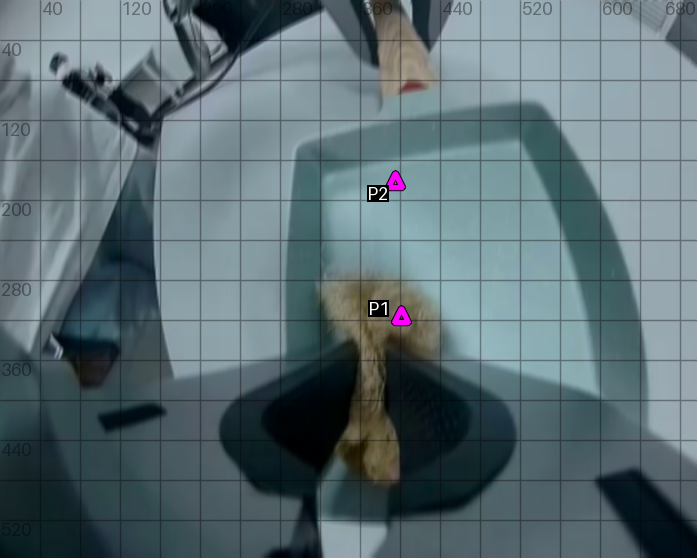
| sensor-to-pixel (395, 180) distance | 13 centimetres |
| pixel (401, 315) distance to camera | 11 centimetres |
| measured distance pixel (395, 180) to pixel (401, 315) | 8 centimetres |
